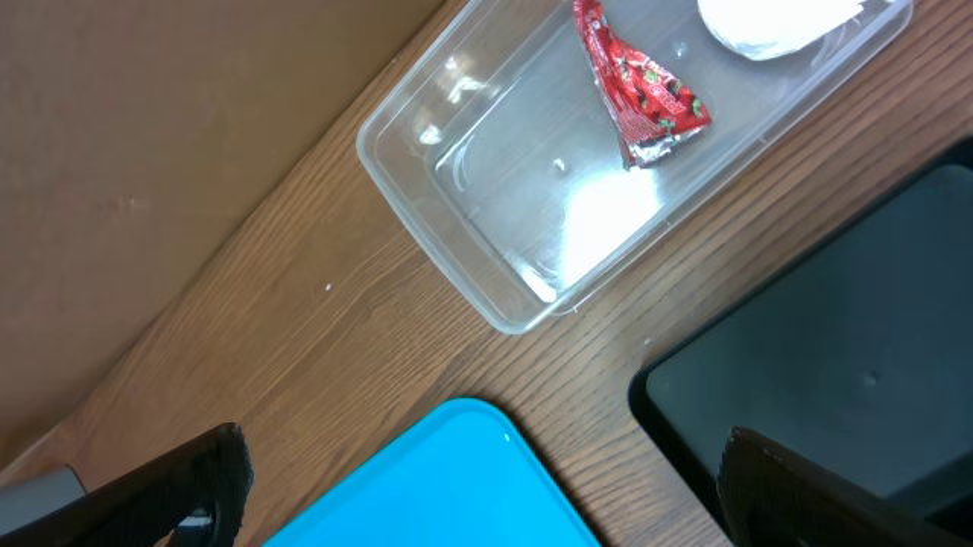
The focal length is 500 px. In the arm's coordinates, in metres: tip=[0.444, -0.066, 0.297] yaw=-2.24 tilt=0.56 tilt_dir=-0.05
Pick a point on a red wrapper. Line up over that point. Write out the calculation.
Red wrapper: at (660, 114)
Spot straight below the gripper: (618, 323)
Gap right in the image ~ 0.031 m
Gap up in the image ~ 0.152 m
Image right, in the arm's axes = (cos(yaw), sin(yaw)) = (cos(-2.24), sin(-2.24)) = (-0.620, -0.784)
Image up, in the arm's axes = (-sin(yaw), cos(yaw)) = (0.784, -0.620)
Move = gap right * image right + gap up * image up = 0.031 * (-0.620, -0.784) + 0.152 * (0.784, -0.620) = (0.100, -0.119) m
Goal = tip + move = (0.444, -0.066) + (0.100, -0.119) = (0.544, -0.185) m
Distance to move = sqrt(0.100**2 + (-0.119)**2) = 0.155 m
Lined up before moving (within 0.02 m)? 0.155 >= 0.02, so no
